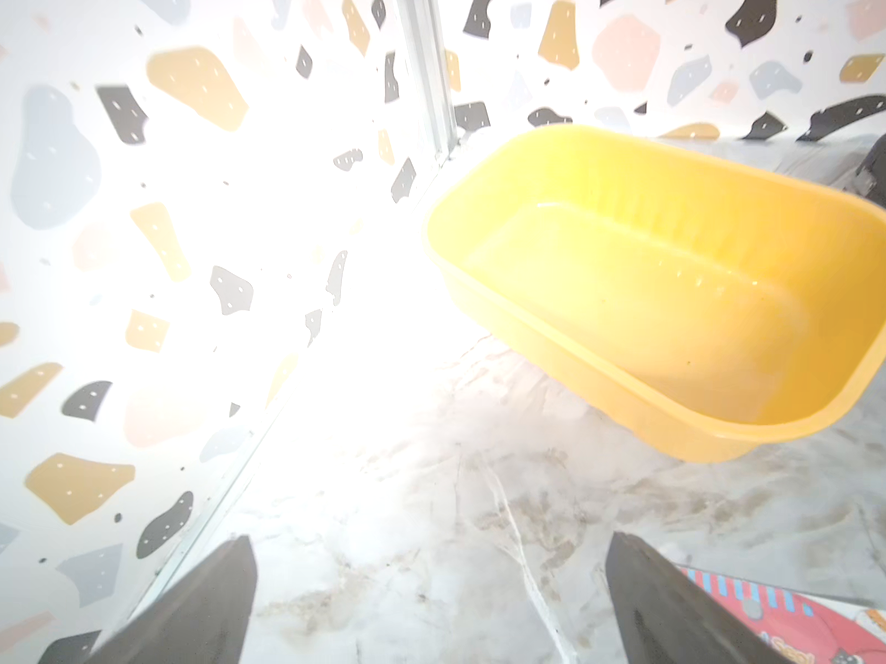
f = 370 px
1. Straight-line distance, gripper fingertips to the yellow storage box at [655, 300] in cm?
24.5
